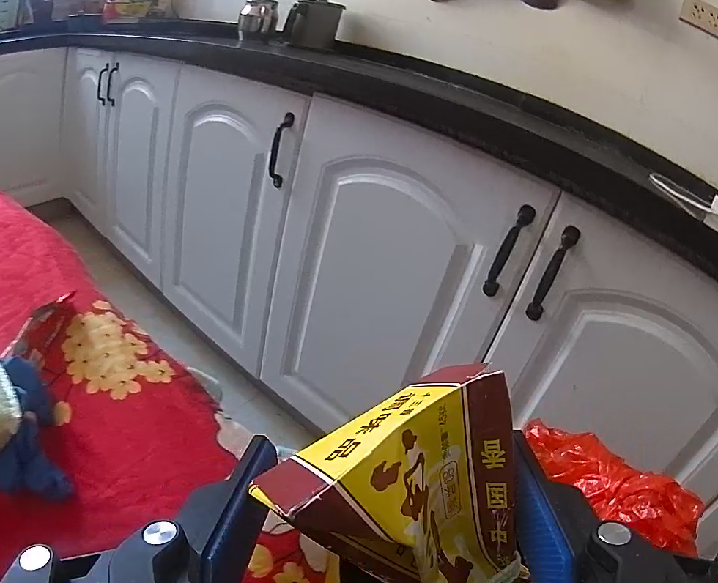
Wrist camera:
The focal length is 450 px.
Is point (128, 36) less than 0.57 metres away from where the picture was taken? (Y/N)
N
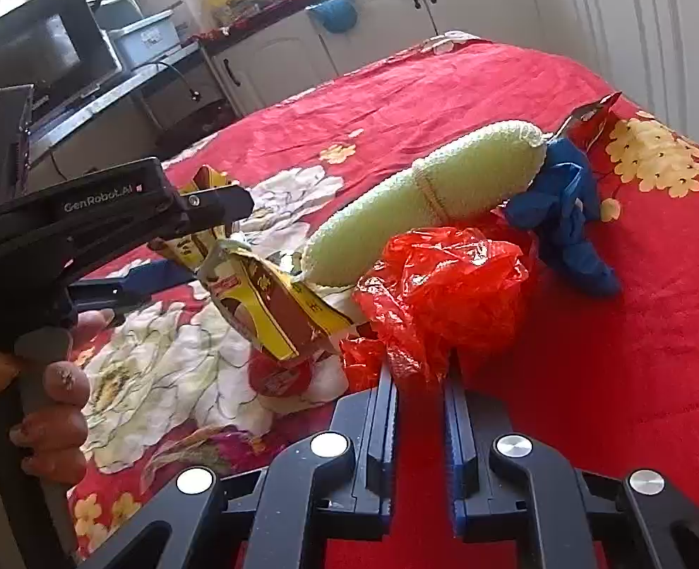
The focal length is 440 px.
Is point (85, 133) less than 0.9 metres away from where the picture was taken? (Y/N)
N
